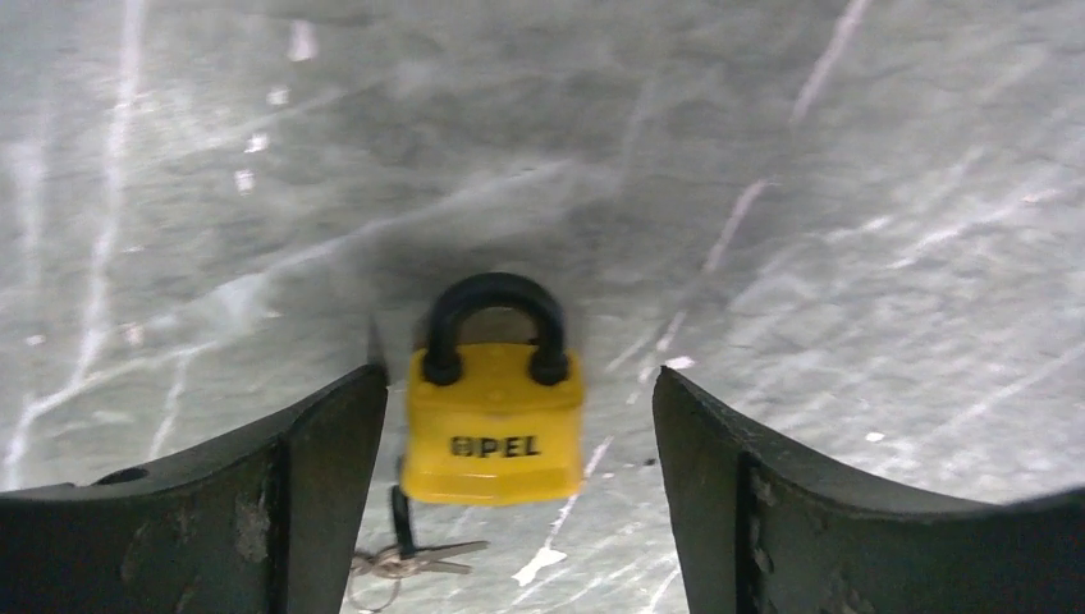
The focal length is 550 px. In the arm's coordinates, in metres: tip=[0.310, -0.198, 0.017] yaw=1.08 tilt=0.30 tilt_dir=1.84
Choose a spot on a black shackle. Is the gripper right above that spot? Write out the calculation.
Black shackle: pixel (488, 291)
Where the gripper would land: (518, 375)
Gap right in the image ≈ -0.007 m
Gap up in the image ≈ 0.026 m
Image right, in the arm's axes = (cos(yaw), sin(yaw)) = (cos(1.08), sin(1.08)) = (0.471, 0.882)
Image up, in the arm's axes = (-sin(yaw), cos(yaw)) = (-0.882, 0.471)
Move = gap right · image right + gap up · image up = -0.007 · (0.471, 0.882) + 0.026 · (-0.882, 0.471) = (-0.026, 0.006) m
Target = tip + move = (0.310, -0.198) + (-0.026, 0.006) = (0.284, -0.192) m
Distance to move = √((-0.026)² + 0.006²) = 0.027 m
Lined up (within 0.02 m)? 0.027 ≥ 0.02, so no
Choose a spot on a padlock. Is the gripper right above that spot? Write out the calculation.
Padlock: pixel (495, 393)
Where the gripper would land: (518, 375)
Gap right in the image ≈ -0.008 m
Gap up in the image ≈ 0.005 m (measured parallel to the ground, though from here the point appears below the landing spot)
Image right, in the arm's axes = (cos(yaw), sin(yaw)) = (cos(1.08), sin(1.08)) = (0.471, 0.882)
Image up, in the arm's axes = (-sin(yaw), cos(yaw)) = (-0.882, 0.471)
Move = gap right · image right + gap up · image up = -0.008 · (0.471, 0.882) + 0.005 · (-0.882, 0.471) = (-0.008, -0.005) m
Target = tip + move = (0.310, -0.198) + (-0.008, -0.005) = (0.302, -0.203) m
Distance to move = √((-0.008)² + (-0.005)²) = 0.009 m
Lined up (within 0.02 m)? 0.009 < 0.02, so yes
